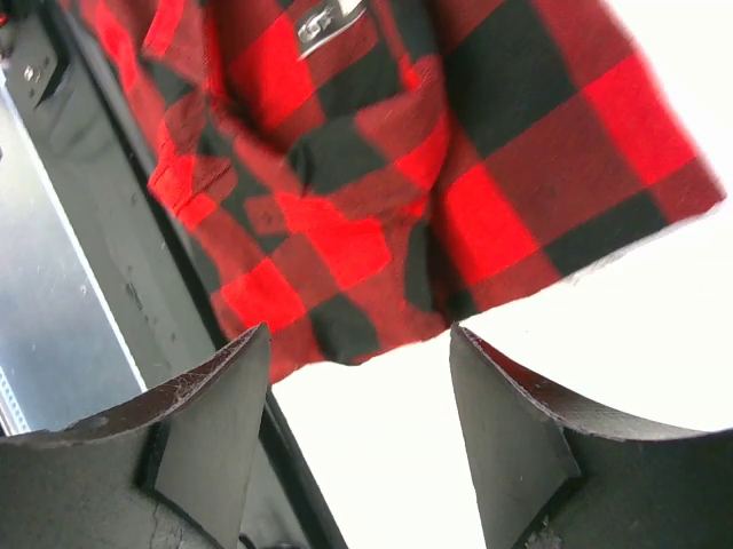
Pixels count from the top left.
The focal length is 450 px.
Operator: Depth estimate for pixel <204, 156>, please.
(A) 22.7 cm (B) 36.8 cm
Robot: A
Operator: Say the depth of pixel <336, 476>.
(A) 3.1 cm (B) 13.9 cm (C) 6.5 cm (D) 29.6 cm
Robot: D
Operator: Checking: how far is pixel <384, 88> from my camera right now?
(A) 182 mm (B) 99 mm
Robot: A
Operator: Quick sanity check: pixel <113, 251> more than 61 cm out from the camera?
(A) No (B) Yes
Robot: A
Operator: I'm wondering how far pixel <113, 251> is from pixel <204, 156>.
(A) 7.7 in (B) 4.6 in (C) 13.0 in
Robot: A
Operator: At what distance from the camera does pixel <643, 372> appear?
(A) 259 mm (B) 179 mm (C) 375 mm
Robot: B
